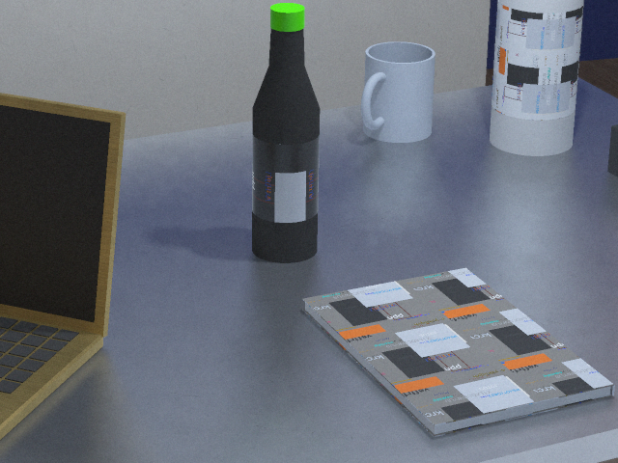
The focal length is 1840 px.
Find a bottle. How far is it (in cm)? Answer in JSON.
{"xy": [285, 147], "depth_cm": 162.3}
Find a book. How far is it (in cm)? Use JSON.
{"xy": [455, 351], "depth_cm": 149.3}
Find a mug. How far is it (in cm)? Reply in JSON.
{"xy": [398, 92], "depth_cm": 192.8}
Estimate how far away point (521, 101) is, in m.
1.901
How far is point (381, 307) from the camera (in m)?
1.565
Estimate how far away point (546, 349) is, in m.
1.498
